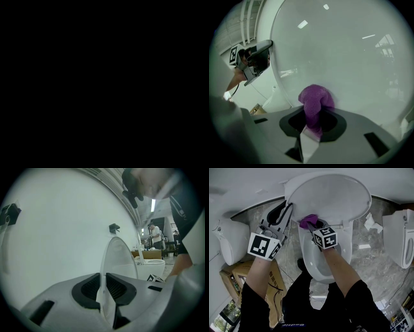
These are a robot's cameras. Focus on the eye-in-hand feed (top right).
Operator: Taking depth into account, what's the distance between pixel (343,53) and pixel (356,102)?
[a] 2.4 inches
[b] 3.8 inches
[c] 1.5 inches
Robot: [b] 3.8 inches
Operator: distance camera pixel (336,80)
[a] 6.9 inches
[b] 4.8 inches
[c] 2.3 inches
[d] 3.3 inches
Robot: [d] 3.3 inches
Operator: How far is it from pixel (355,95) over to pixel (351,77)?
[a] 2.3 inches
[b] 0.6 inches
[c] 0.9 inches
[d] 1.5 inches
Robot: [d] 1.5 inches
Operator: please estimate depth for pixel (355,95)
[a] 1.7 inches
[b] 2.8 inches
[c] 1.0 inches
[d] 0.6 inches
Robot: [b] 2.8 inches
